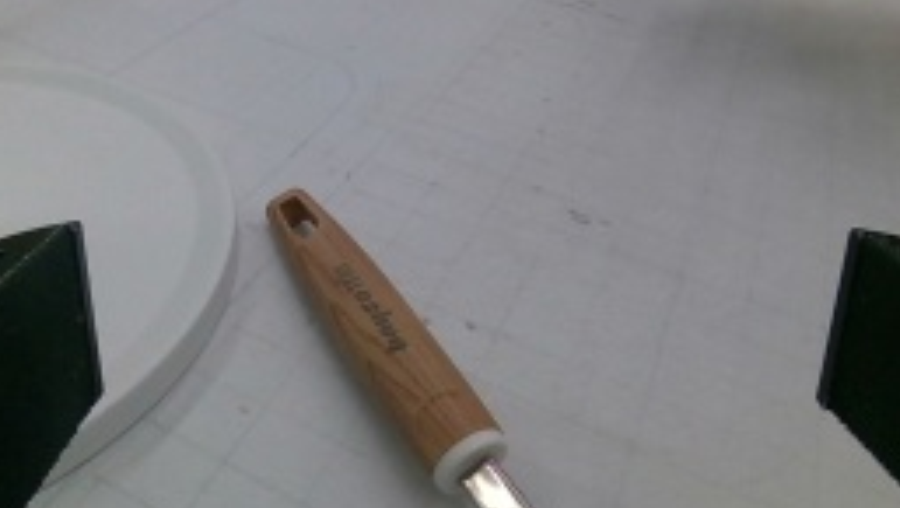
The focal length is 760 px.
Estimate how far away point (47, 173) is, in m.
0.265
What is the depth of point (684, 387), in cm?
22.8
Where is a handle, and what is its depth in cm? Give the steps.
Pixel: (411, 376)
Opposite edges: (350, 355), (411, 309)
Apparent size = √((411 - 350)² + (355 - 309)²) = 76 px
Physical size ≈ 2.1 cm
Distance = focal length · physical size / apparent size = 760 · 2.1 / 76 = 21.0 cm
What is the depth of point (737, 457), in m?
0.211
